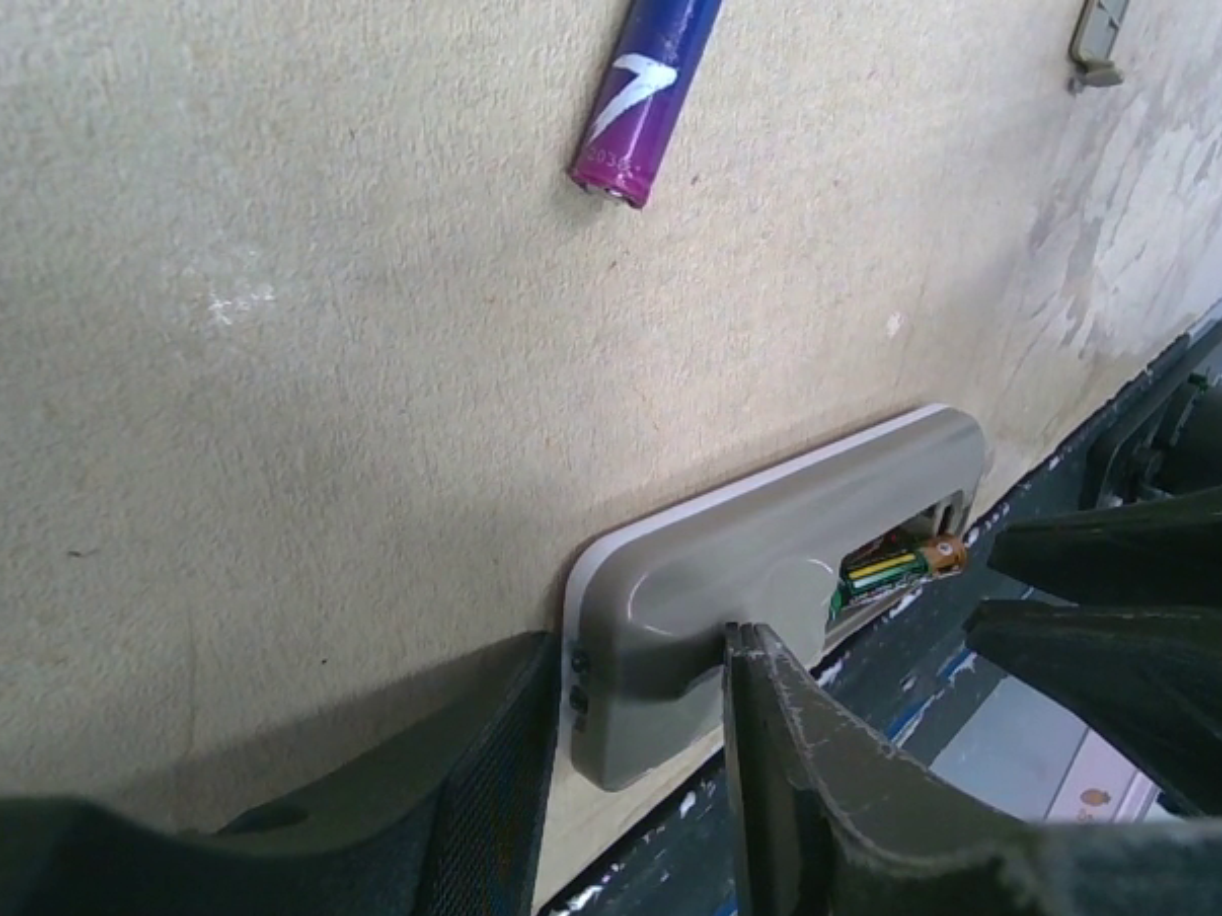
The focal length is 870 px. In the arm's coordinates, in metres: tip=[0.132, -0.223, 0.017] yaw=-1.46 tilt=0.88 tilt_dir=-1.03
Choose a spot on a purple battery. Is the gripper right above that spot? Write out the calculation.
Purple battery: pixel (663, 82)
Spot straight below the gripper: (651, 636)
Gap right in the image ≈ 0.004 m
Gap up in the image ≈ 0.086 m
Image right, in the arm's axes = (cos(yaw), sin(yaw)) = (cos(-1.46), sin(-1.46)) = (0.111, -0.994)
Image up, in the arm's axes = (-sin(yaw), cos(yaw)) = (0.994, 0.111)
Move = gap right × image right + gap up × image up = 0.004 × (0.111, -0.994) + 0.086 × (0.994, 0.111) = (0.086, 0.006) m
Goal = tip + move = (0.132, -0.223) + (0.086, 0.006) = (0.218, -0.217) m
Length of the move = √(0.086² + 0.006²) = 0.086 m
Lined up (within 0.02 m)? 0.086 ≥ 0.02, so no
